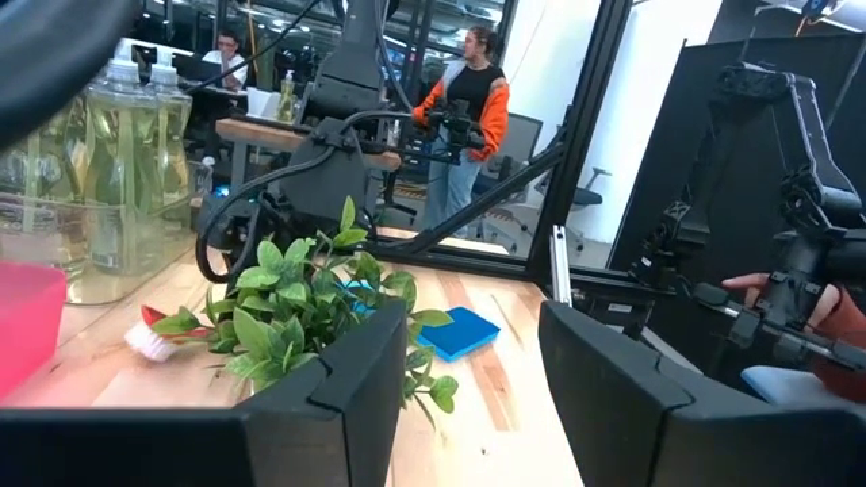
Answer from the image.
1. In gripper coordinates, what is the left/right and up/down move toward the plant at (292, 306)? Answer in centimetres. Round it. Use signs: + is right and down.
-9, 6
